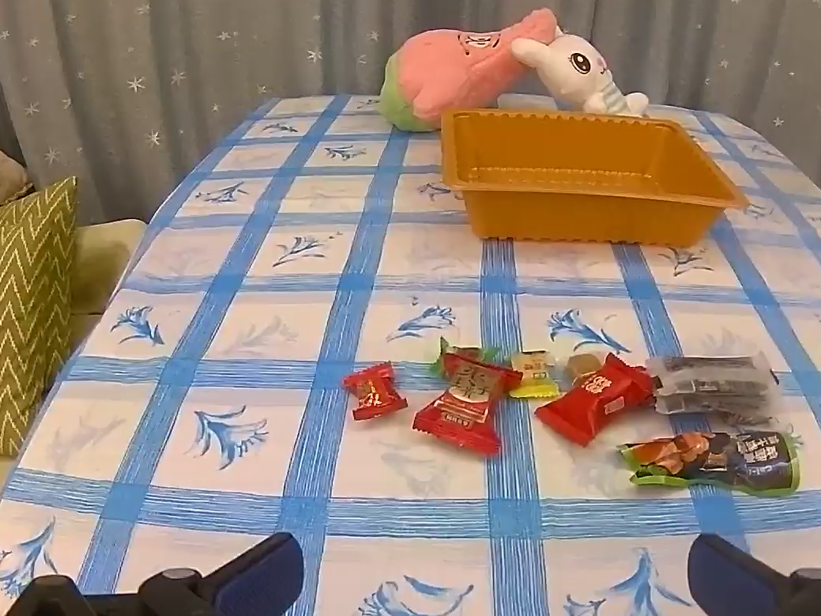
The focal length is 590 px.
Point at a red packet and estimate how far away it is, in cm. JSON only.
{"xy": [615, 389], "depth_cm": 34.5}
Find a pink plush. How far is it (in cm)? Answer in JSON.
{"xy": [439, 71], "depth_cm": 62.1}
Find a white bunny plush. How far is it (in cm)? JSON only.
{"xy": [571, 67], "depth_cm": 61.4}
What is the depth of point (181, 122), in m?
0.865
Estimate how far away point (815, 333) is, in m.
0.449
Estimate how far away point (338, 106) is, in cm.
77.8
